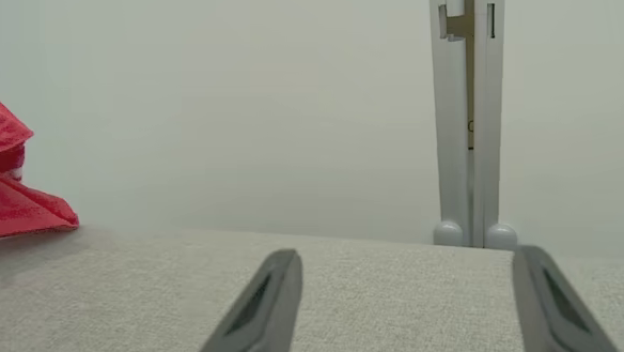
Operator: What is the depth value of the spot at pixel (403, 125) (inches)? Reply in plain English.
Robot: 25.1 in.
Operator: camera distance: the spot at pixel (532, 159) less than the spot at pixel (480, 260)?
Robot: No.
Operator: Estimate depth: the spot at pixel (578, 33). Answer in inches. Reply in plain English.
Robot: 20.5 in.
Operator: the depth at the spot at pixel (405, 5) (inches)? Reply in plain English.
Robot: The camera is 23.1 in from the spot at pixel (405, 5).
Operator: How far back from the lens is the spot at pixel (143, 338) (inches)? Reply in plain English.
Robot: Maybe 11.9 in.
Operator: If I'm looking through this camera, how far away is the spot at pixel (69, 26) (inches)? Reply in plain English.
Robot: Maybe 31.4 in.
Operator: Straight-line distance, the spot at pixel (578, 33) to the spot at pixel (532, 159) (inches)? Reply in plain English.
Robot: It's about 5.7 in.
